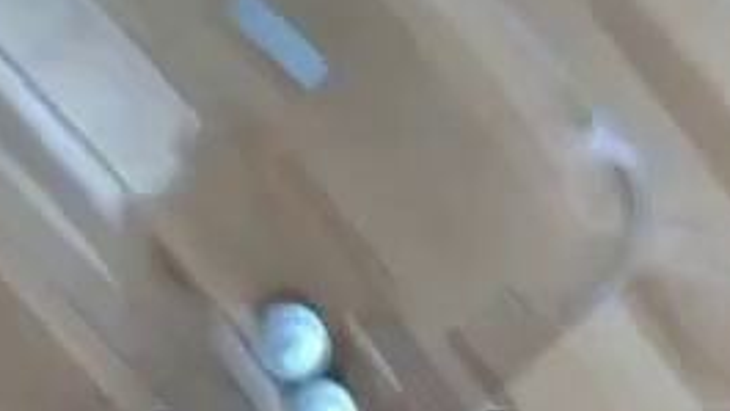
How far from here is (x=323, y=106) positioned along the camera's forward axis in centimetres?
25.7

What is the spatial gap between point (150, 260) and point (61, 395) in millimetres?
48

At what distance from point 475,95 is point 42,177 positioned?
4.92 inches

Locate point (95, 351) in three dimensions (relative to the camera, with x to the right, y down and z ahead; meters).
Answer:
(-0.079, 0.043, 0.252)

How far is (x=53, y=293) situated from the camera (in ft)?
0.822

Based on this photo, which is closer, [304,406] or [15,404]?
[304,406]

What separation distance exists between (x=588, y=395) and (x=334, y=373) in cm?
7.5

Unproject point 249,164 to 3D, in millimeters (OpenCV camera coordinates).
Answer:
(-33, -11, 256)

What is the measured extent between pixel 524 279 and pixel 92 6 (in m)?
0.145

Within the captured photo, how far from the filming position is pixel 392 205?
0.854 feet

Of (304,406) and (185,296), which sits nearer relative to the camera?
(304,406)

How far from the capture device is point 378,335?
0.261 metres

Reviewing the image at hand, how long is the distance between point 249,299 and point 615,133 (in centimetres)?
11.4

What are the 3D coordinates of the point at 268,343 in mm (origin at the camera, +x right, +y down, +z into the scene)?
(-28, 40, 254)

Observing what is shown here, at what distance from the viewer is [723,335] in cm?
27.2

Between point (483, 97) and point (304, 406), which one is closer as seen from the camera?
point (304, 406)

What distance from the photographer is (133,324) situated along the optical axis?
0.253m

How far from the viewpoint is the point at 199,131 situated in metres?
0.254

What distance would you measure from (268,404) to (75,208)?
8.0 cm

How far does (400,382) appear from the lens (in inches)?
10.33

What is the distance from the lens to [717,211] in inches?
10.64
